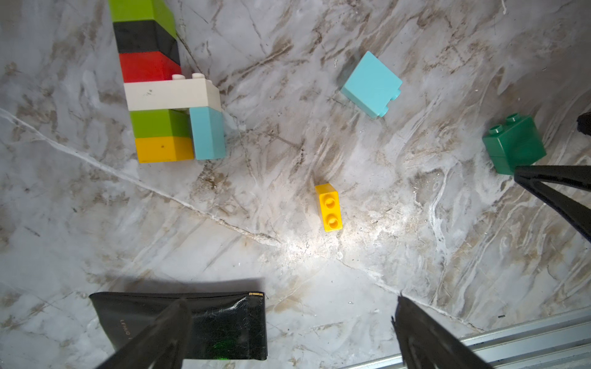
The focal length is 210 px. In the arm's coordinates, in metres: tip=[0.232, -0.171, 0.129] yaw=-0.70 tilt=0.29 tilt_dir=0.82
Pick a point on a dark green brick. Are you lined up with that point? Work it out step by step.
Dark green brick: pixel (513, 148)
Where the gripper would land: (290, 221)
Offset right in the picture ≈ 0.199 m
Offset up in the picture ≈ 0.071 m
Picture right, in the arm's axes = (cos(yaw), sin(yaw)) = (cos(-0.70), sin(-0.70)) = (0.765, -0.644)
Picture up, in the arm's axes = (-sin(yaw), cos(yaw)) = (0.644, 0.765)
Move = offset right · picture right + offset up · picture up = 0.199 · (0.765, -0.644) + 0.071 · (0.644, 0.765) = (0.198, -0.074) m
Goal = tip + move = (0.232, -0.171) + (0.198, -0.074) = (0.430, -0.245) m
Distance to move = √(0.198² + (-0.074)²) = 0.211 m
Lined up (within 0.02 m)? 0.211 ≥ 0.02, so no
